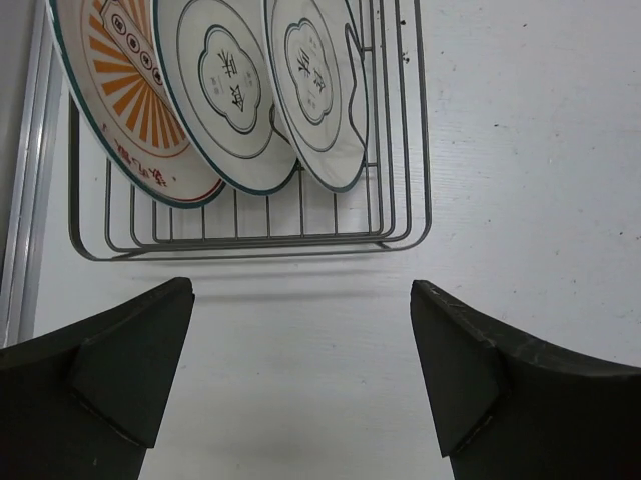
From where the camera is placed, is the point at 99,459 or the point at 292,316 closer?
the point at 99,459

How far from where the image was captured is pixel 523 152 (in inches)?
14.46

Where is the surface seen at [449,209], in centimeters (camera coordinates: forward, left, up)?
(36.8, -12.8, 3.2)

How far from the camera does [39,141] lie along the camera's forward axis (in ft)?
1.317

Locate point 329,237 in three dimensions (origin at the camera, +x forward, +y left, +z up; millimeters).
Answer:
(372, -15, 6)

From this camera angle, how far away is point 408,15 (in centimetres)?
38.3

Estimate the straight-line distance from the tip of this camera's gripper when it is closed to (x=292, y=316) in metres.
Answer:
0.227

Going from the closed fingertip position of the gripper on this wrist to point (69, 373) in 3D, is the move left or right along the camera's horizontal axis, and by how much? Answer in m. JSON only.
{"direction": "left", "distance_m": 0.043}

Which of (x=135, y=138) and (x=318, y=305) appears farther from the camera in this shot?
(x=318, y=305)

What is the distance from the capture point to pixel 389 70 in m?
0.380

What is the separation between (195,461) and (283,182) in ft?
0.894

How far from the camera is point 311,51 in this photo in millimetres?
288

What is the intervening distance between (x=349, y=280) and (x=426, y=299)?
0.243 m

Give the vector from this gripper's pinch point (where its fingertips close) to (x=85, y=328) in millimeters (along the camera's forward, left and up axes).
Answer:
(-55, 50, -4)

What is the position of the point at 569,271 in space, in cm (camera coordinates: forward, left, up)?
(35.8, -23.6, -2.6)

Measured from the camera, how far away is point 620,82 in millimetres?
367

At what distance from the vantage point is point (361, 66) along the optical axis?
0.370m

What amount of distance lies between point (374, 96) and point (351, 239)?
0.141 metres

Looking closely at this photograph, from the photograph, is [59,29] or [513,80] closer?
[59,29]

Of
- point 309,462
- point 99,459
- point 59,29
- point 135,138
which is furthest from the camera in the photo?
point 309,462

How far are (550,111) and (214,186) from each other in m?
0.319

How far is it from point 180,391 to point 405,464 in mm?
219

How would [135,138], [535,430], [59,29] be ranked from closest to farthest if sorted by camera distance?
[535,430] < [59,29] < [135,138]

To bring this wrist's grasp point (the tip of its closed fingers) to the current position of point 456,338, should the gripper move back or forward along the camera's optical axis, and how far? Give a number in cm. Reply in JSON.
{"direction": "back", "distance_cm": 5.0}

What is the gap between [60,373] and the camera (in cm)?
7.5

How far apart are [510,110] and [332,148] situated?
18.9cm

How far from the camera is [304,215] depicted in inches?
14.74
